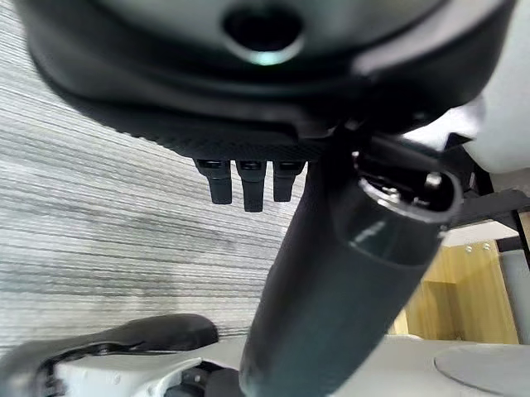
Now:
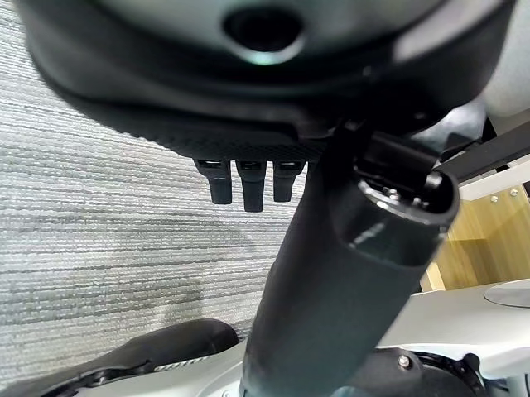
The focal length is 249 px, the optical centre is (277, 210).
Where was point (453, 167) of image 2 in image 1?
hidden
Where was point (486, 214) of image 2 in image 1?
[459, 262]
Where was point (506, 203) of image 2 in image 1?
[478, 254]
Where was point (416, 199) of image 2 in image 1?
on the gripper
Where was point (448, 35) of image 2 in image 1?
on the gripper
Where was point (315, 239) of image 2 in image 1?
on the gripper
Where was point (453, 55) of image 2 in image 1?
on the gripper
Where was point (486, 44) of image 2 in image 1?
on the gripper
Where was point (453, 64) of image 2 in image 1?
on the gripper
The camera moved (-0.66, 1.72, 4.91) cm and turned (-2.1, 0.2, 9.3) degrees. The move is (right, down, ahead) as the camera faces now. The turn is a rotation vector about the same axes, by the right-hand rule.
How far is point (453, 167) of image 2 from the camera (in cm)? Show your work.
Same point in image 1: hidden, so can't triangulate
Depth by eye ≈ 28.9 cm
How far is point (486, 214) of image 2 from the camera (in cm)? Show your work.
Same point in image 1: (459, 262)
Lens distortion: small
Without the rotation = (459, 262) rotated by (2.1, -0.2, -9.3) degrees = (462, 223)
Disparity in x = 462 - 486 = -24 px
Pixels from centre = 462 - 277 = 185 px
Depth = (focal length × move right - pixels from centre × move ahead) / disparity = (249 × (-0.66) - 185 × 4.91) / (-24) = (-164.34 - 908.35) / (-24) = -1072.69 / (-24) = 44.7 cm
